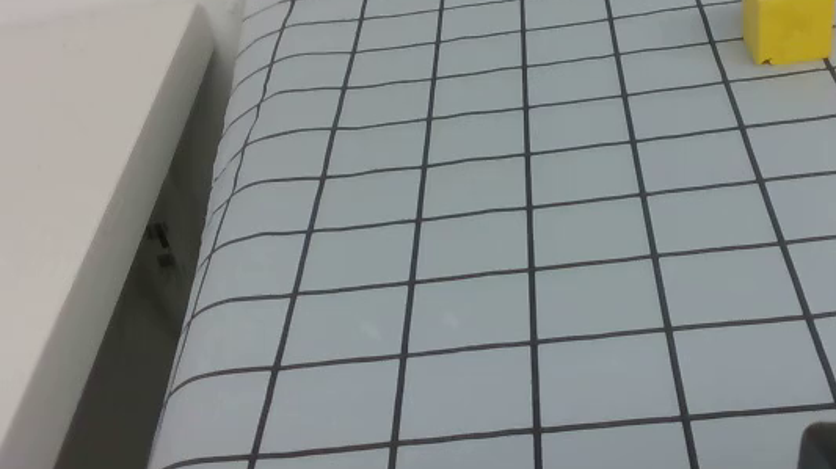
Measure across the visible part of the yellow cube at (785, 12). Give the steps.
Real size: about 4.3 cm
Edges: (742, 12), (833, 12)
Size in pixels = 833 - 742 = 91 px
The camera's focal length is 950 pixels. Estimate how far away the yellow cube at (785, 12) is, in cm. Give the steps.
Depth = focal length * real size / size in pixels = 950 * 4.3 / 91 = 44.9 cm
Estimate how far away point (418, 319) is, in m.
0.36
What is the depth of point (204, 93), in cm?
64.8
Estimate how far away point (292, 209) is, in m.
0.43
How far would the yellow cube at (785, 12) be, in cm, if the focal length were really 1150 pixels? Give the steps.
Depth = focal length * real size / size in pixels = 1150 * 4.3 / 91 = 54.3 cm
